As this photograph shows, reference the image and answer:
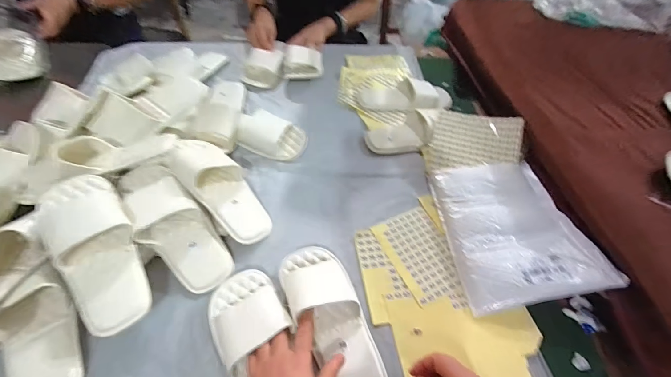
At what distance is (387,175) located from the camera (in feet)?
2.086

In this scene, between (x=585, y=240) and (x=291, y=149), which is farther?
(x=291, y=149)

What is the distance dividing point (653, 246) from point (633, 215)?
0.052 metres

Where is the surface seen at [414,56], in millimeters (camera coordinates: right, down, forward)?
(228, -381, 914)

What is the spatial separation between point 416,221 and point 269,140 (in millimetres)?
341

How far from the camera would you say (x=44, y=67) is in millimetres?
810

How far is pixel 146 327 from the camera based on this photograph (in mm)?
448

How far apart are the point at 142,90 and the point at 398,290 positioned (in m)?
0.695

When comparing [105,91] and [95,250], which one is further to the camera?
[105,91]

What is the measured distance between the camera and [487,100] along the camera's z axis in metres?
0.765

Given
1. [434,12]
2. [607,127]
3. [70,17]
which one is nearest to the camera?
[607,127]

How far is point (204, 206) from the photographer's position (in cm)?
52.1

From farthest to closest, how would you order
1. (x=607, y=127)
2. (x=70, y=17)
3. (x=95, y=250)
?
1. (x=70, y=17)
2. (x=607, y=127)
3. (x=95, y=250)

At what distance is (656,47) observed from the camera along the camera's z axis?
2.524ft

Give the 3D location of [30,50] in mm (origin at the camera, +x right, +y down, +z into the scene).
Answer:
(-781, -355, 810)

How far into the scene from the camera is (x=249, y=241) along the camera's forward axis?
1.706 feet

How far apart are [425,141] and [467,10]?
56.1cm

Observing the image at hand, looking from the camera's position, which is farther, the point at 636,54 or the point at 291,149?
the point at 636,54

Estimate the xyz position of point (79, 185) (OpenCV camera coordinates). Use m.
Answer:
(-0.391, -0.004, 0.483)

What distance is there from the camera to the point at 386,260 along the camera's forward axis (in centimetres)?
53.3

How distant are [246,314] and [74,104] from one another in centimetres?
57.9

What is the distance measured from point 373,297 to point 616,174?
468 millimetres

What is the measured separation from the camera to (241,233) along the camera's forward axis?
20.39 inches
